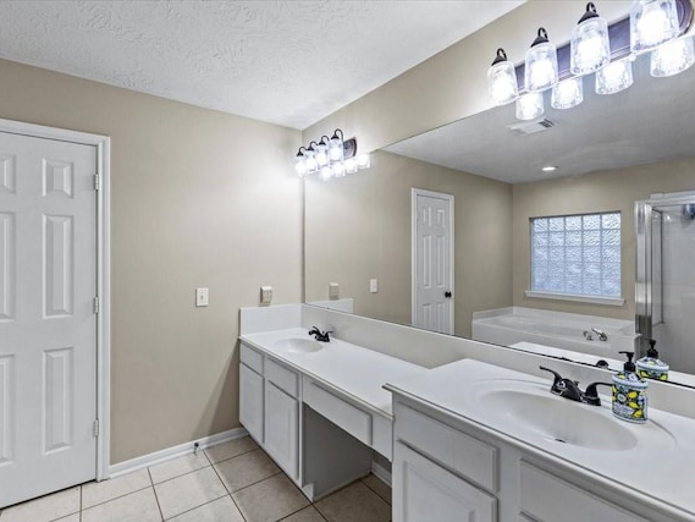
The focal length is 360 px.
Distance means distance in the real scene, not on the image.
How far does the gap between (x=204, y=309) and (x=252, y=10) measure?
1804mm

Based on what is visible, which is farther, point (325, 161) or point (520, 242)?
point (325, 161)

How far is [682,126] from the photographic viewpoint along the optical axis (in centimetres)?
121

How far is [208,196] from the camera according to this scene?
250 centimetres

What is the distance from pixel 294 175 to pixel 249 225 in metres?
0.57

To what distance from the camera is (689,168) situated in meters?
1.18

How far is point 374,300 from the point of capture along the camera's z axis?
2.31 m

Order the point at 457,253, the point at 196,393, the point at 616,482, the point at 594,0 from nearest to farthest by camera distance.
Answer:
the point at 616,482, the point at 594,0, the point at 457,253, the point at 196,393

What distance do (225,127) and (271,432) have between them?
6.79 feet

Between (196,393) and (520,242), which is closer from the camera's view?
(520,242)

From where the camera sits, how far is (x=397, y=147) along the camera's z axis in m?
2.13

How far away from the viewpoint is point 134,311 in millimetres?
2234

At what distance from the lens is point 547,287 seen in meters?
1.54

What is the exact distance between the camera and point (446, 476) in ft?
3.75

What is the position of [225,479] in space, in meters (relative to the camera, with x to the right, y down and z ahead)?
(-0.74, 1.32, 2.15)

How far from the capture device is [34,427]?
6.40ft

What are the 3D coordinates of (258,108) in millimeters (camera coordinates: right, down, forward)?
(-629, -1071, 2514)

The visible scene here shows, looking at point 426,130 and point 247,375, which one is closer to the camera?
point 426,130

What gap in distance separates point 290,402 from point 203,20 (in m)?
1.92

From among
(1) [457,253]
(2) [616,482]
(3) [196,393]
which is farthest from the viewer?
(3) [196,393]

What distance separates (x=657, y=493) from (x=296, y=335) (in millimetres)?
2092

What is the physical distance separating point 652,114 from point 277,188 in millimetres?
2218

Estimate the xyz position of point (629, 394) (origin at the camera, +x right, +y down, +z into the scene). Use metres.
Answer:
(0.85, 0.40, 1.11)
